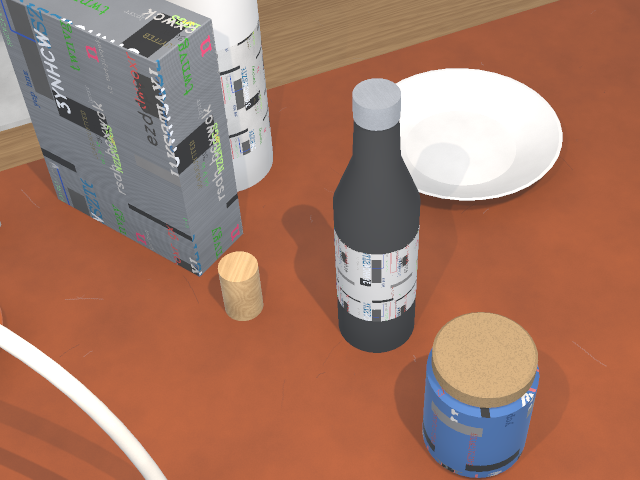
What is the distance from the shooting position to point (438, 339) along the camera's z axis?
631 mm

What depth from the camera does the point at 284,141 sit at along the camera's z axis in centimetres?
91.8

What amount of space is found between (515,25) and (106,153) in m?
0.479

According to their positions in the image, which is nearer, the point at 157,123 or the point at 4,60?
the point at 157,123

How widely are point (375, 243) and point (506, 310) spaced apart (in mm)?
169

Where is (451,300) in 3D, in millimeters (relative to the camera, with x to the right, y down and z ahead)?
(105, 48, 783)

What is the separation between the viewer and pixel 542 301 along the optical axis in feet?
2.554

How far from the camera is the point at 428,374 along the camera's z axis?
637 mm

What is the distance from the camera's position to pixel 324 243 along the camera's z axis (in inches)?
32.67

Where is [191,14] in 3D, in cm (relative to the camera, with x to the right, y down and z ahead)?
(-8.9, -15.7, 68.0)

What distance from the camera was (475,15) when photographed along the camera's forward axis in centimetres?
208.9

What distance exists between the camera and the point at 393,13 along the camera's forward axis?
2.107 m

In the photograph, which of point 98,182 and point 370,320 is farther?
point 98,182

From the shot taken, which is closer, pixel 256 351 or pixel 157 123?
pixel 157 123

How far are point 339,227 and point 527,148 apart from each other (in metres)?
0.289

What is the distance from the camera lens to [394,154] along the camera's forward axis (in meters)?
0.623

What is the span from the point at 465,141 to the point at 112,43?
0.367 meters
